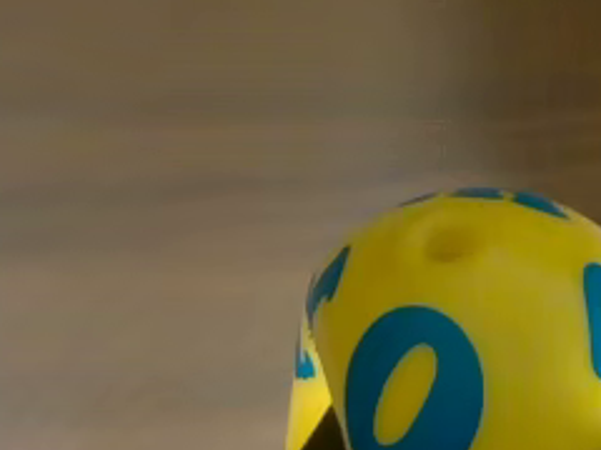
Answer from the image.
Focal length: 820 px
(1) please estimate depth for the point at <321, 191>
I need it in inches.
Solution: approx. 9.1 inches
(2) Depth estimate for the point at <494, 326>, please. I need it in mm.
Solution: approx. 81 millimetres
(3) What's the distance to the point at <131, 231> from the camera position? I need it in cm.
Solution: approx. 22.8 centimetres
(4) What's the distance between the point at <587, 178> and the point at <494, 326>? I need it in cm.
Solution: approx. 17.4 centimetres
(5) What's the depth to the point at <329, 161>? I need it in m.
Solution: approx. 0.228 metres
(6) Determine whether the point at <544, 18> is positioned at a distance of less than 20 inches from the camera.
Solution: yes
